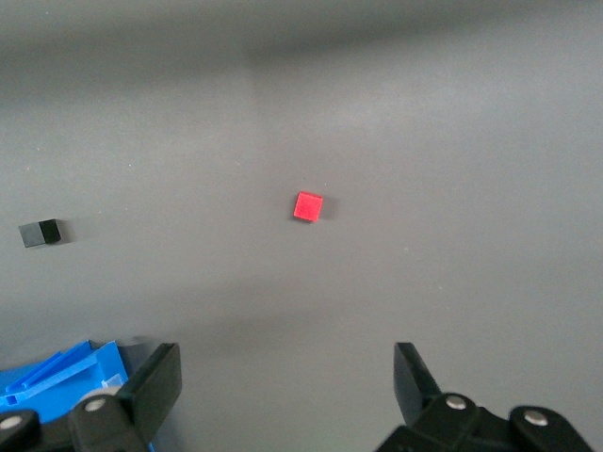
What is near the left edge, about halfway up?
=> a small black block
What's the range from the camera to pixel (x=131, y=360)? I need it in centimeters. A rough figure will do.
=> About 63 cm.
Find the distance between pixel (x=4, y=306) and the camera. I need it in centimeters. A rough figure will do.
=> Approximately 62 cm.
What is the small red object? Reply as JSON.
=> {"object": "cube"}
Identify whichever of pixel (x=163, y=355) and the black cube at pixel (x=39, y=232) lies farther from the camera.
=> The black cube at pixel (x=39, y=232) is the more distant one.
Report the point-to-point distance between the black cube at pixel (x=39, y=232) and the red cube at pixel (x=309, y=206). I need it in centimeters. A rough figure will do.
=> Looks like 44 cm.
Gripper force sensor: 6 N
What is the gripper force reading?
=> 6 N
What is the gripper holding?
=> The gripper isn't holding anything between its fingers.
